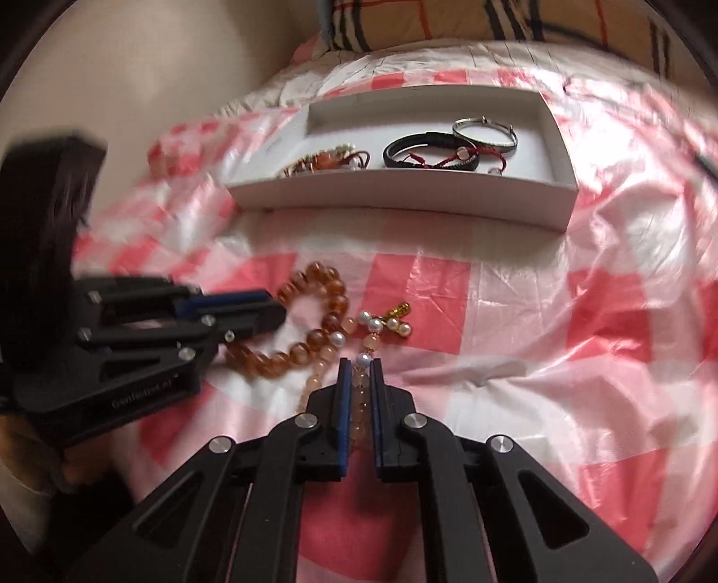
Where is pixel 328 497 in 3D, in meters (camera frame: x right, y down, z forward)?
(-0.012, 0.072, 0.082)

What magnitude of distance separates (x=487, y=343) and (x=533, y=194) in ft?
0.30

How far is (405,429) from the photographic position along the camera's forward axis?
0.244ft

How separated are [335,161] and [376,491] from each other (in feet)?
0.76

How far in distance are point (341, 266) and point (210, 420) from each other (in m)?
0.12

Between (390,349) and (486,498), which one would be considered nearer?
(486,498)

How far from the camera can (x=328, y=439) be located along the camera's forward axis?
7.4cm

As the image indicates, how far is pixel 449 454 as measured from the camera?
0.06 meters

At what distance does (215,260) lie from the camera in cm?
20.7

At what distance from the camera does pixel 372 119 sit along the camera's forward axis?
0.28 metres

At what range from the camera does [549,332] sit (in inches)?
4.32

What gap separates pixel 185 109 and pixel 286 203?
778 millimetres

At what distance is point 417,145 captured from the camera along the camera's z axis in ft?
0.72

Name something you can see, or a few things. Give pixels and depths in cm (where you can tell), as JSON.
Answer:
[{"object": "gold charm", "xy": [397, 311], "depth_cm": 13.8}, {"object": "pale pink bead bracelet", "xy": [359, 385]}, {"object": "plaid pillow", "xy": [494, 21]}]

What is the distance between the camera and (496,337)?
0.12 metres

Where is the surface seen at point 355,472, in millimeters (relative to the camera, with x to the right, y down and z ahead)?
(-2, 63, 88)

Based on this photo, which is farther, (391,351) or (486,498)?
(391,351)

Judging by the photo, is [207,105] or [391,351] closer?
[391,351]
